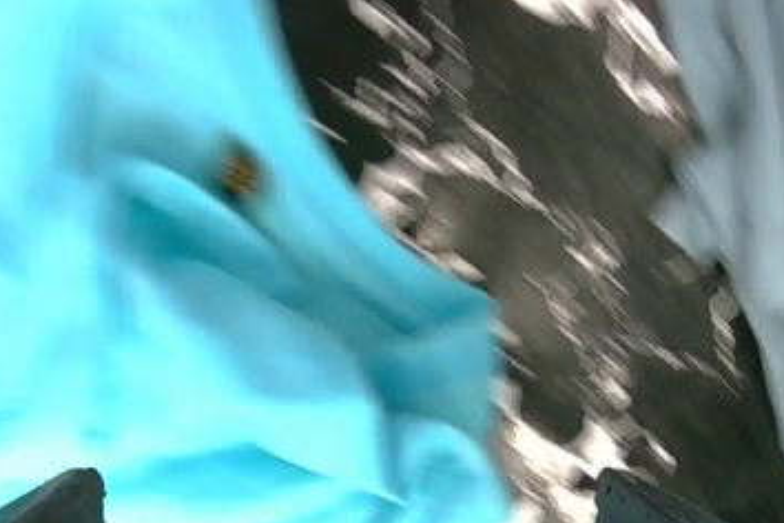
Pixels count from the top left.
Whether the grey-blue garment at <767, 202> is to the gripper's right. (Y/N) Y
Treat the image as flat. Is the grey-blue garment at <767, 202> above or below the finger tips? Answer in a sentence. In the image, the grey-blue garment at <767, 202> is above the finger tips.
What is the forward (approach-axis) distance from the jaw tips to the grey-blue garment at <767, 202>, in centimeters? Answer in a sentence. The fingertips would draw even with the grey-blue garment at <767, 202> after a forward move of 11.7 cm.
